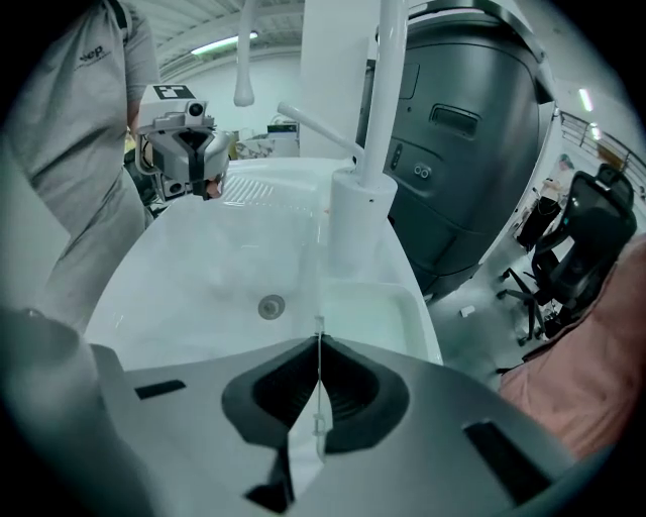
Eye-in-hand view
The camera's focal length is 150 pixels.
excess range of the point at (438, 311) relative to the drain at pixel (270, 306) ... 48 cm
